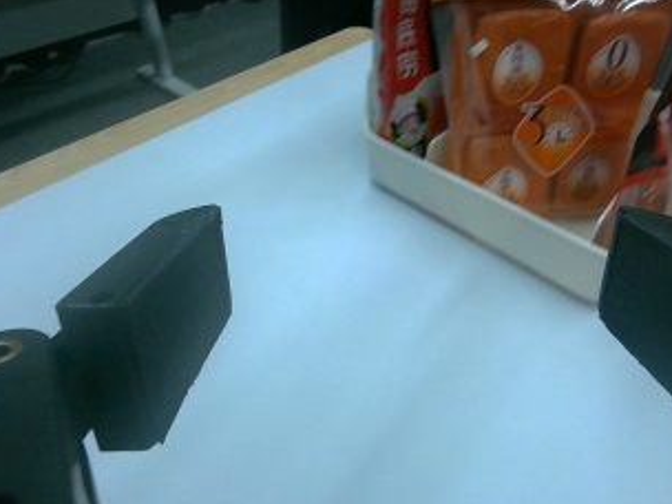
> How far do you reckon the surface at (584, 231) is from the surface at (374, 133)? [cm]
17.6 centimeters.
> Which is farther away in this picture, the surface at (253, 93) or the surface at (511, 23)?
The surface at (253, 93).
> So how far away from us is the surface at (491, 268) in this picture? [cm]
33.2 centimeters.
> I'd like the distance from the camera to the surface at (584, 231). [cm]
34.7 centimeters.
